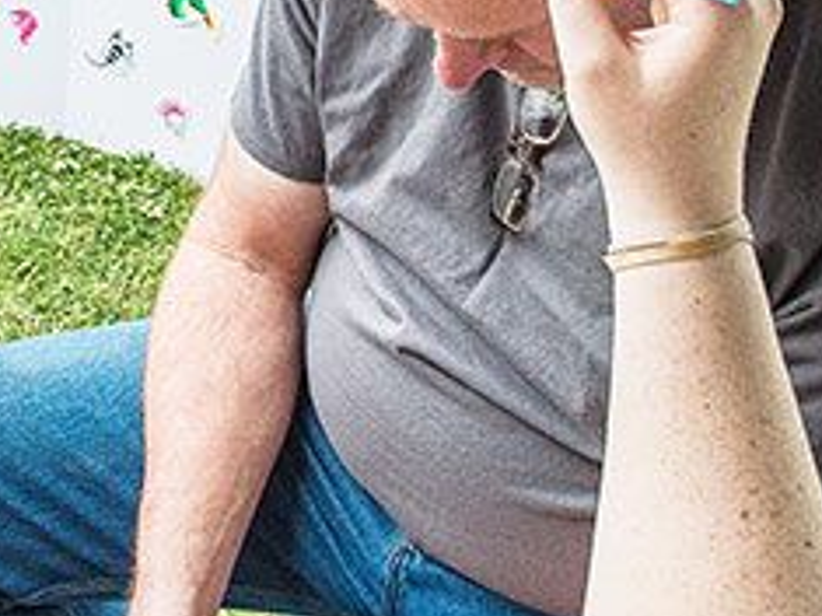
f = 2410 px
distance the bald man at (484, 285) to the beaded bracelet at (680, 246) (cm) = 46
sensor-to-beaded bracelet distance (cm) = 102
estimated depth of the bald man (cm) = 148
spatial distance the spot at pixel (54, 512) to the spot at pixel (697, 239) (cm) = 72
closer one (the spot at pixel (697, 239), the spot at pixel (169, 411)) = spot at pixel (697, 239)
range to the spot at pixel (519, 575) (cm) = 149
